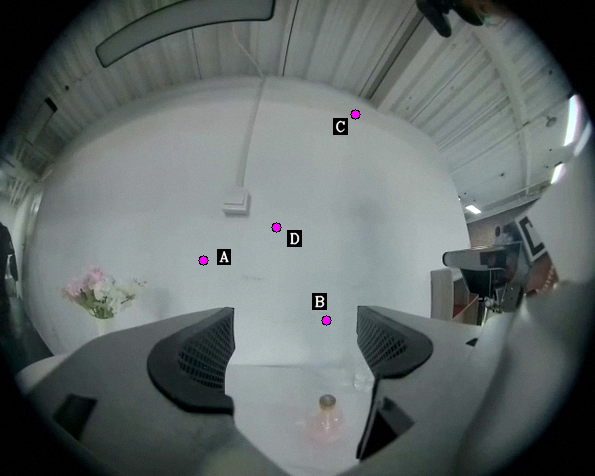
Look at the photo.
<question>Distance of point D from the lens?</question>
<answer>approximately 20.5 in</answer>
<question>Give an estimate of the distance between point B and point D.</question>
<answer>approximately 15.8 in</answer>
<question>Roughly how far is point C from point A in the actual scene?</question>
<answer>approximately 52.3 in</answer>
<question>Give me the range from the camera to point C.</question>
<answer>approximately 32.1 in</answer>
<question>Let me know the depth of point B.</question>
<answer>approximately 18.9 in</answer>
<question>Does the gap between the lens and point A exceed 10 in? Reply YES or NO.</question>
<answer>YES</answer>
